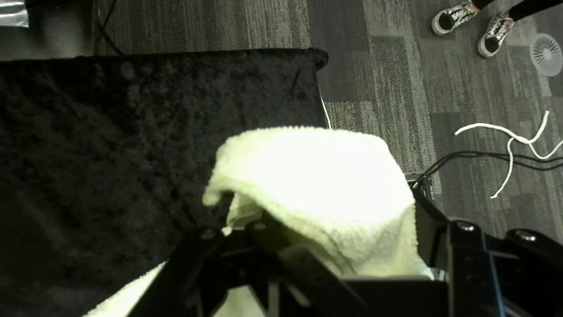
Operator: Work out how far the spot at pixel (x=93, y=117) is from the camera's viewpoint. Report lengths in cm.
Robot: 18.0 centimetres
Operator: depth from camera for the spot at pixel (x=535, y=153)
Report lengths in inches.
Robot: 58.4 inches
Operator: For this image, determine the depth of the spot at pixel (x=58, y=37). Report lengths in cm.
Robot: 25.7 centimetres
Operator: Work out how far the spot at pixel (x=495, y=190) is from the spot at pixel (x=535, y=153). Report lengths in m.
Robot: 0.305 metres
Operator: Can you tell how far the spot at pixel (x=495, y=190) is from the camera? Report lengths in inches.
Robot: 54.8 inches
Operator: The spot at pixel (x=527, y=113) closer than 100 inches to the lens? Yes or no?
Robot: yes
